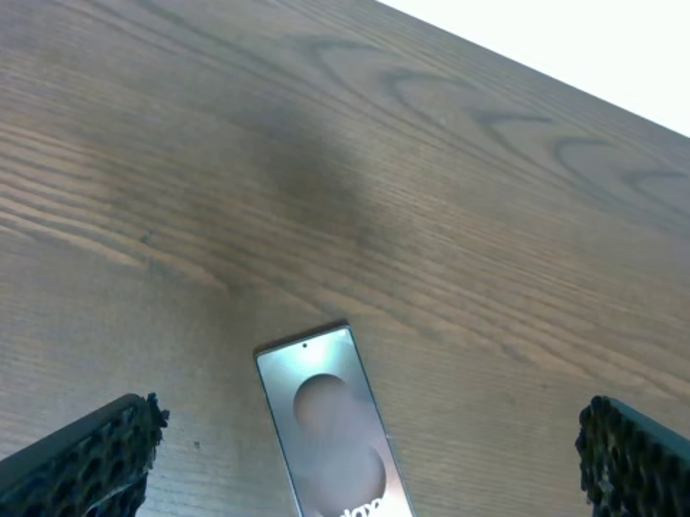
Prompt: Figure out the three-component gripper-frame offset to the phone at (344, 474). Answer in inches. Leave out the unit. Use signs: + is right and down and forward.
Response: (-0.8, 8.5, 6.4)

